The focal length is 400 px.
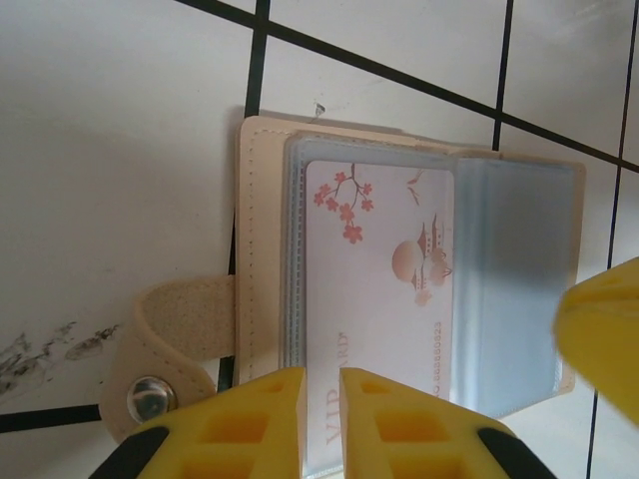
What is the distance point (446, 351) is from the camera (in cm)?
13.3

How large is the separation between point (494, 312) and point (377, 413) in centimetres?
9.3

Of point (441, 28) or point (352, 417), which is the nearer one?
point (352, 417)

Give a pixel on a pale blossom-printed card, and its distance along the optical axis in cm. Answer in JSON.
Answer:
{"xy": [379, 289], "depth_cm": 11.8}

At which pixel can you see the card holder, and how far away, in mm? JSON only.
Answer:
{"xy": [262, 220], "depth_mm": 103}

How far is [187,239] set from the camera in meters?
0.098

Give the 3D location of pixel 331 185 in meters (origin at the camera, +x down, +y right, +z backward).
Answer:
(-0.016, 0.004, -0.109)

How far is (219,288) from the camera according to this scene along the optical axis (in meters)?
0.101

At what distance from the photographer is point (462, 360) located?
0.450 ft

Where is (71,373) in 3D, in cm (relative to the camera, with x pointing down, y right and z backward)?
(2.9, -5.5, -8.7)

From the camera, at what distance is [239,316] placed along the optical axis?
102 millimetres

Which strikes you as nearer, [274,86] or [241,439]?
[241,439]

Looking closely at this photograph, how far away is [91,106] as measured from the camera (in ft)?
0.282

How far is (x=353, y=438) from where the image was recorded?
62mm

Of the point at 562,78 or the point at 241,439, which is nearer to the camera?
the point at 241,439

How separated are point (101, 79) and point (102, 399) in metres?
0.069

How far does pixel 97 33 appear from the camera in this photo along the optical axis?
0.281ft

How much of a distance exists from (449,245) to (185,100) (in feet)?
0.299

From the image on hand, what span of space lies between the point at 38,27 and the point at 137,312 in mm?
63
